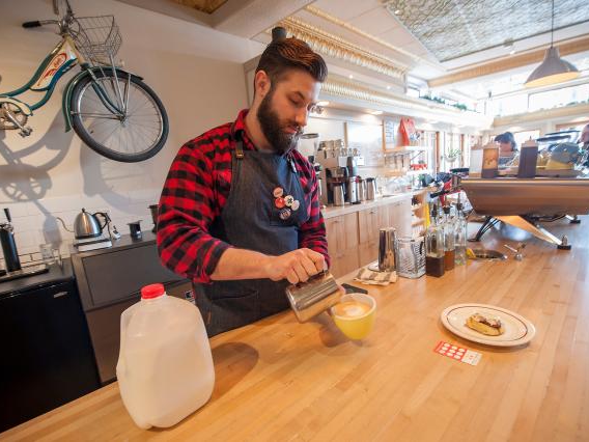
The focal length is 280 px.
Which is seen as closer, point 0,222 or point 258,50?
point 0,222

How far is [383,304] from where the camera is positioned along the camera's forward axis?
3.56ft

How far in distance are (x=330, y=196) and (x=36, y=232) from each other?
297cm

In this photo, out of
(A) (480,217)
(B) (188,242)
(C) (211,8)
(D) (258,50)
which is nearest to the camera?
(B) (188,242)

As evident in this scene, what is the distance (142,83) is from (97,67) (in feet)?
1.05

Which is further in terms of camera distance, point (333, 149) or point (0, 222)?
point (333, 149)

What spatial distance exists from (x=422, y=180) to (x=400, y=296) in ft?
18.4

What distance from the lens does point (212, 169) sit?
41.3 inches

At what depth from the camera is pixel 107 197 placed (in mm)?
2426

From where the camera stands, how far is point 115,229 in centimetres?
234

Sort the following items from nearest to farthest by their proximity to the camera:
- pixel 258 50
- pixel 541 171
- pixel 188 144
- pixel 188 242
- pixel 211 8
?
pixel 188 242 → pixel 188 144 → pixel 541 171 → pixel 211 8 → pixel 258 50

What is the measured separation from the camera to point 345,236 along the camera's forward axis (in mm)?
3441

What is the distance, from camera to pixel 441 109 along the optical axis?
248 inches

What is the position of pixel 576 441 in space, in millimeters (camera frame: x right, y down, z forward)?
(522, 409, 514)

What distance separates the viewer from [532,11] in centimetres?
364

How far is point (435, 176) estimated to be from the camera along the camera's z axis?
654 centimetres

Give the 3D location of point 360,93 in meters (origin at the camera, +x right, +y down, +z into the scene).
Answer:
(0.92, -1.78, 3.89)

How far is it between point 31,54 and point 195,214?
2373mm

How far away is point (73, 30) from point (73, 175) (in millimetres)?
1131

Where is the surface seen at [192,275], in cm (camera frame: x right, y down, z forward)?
(-32, 17, 86)

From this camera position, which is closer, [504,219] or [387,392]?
[387,392]

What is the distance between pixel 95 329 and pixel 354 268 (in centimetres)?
274

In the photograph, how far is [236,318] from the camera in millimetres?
1097
